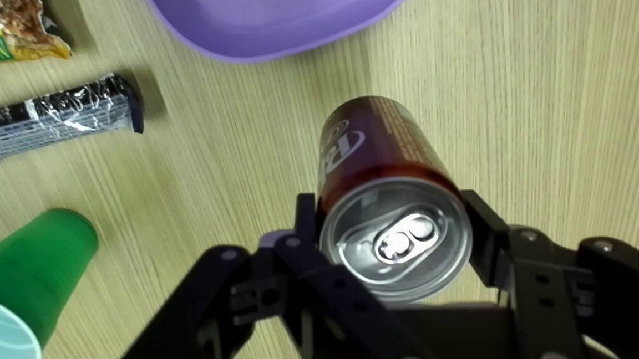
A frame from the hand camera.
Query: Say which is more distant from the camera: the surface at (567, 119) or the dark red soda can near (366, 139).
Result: the surface at (567, 119)
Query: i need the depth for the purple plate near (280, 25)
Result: 28.7 cm
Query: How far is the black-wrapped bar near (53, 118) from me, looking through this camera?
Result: 29.7 cm
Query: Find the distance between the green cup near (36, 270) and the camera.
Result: 28.7 cm
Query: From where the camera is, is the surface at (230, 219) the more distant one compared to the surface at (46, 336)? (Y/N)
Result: Y
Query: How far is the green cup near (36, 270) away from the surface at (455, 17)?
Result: 34.6 cm
